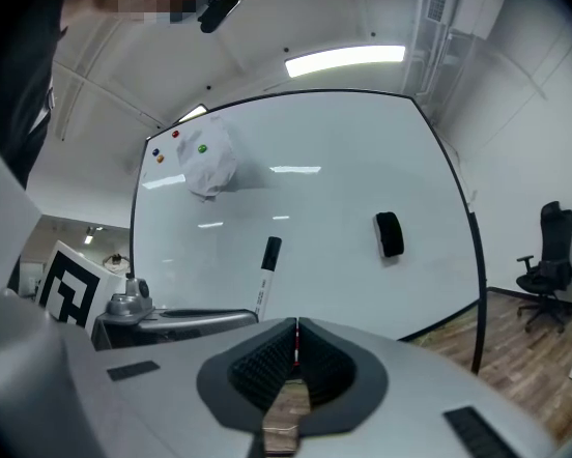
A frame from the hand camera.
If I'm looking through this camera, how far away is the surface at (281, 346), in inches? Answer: About 3.0 inches from the camera.
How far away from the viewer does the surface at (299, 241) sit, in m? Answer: That's 0.388 metres.
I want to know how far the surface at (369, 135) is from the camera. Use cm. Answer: Around 44.1 centimetres.
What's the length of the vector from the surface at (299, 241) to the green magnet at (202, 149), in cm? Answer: 45.2 centimetres or so.
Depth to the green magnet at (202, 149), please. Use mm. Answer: Close to 480 millimetres.
